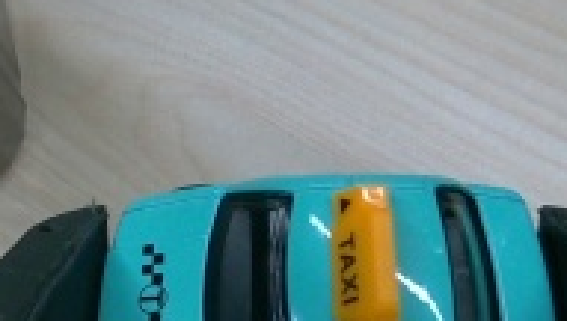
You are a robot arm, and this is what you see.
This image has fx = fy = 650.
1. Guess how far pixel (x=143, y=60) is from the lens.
Roughly 20.9 cm from the viewpoint.
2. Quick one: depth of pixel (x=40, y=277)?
It's 6.9 cm away.
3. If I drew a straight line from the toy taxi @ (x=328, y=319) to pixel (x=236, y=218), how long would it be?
Approximately 1.7 cm.
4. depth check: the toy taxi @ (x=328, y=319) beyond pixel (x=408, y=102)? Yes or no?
no
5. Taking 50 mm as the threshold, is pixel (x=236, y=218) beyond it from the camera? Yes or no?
yes
